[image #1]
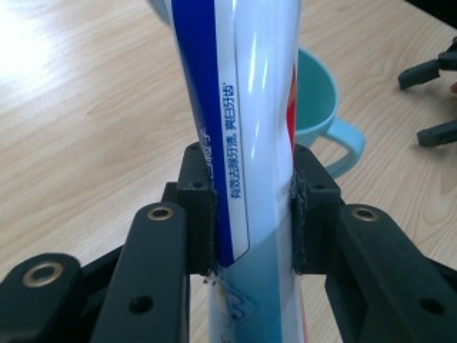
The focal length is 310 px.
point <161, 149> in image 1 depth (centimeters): 27.8
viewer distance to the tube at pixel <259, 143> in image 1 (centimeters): 7.9
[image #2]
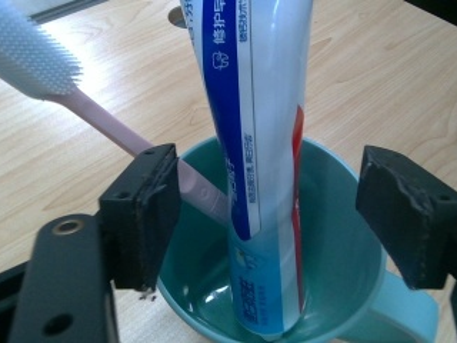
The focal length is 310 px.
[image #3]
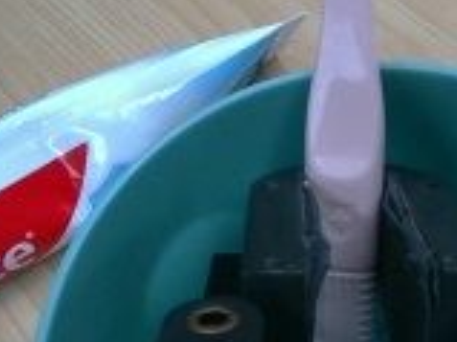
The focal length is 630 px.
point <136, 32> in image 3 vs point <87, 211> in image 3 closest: point <87, 211> in image 3
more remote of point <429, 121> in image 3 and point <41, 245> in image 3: point <41, 245> in image 3
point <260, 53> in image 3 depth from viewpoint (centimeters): 19.4
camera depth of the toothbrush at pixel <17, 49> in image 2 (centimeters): 6.7
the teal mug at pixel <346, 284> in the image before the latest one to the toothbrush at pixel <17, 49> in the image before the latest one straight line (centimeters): 13.8
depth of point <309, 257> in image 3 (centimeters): 7.8
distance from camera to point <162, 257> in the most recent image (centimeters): 9.1
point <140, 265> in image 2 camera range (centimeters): 7.5
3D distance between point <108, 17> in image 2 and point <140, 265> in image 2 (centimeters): 36.0
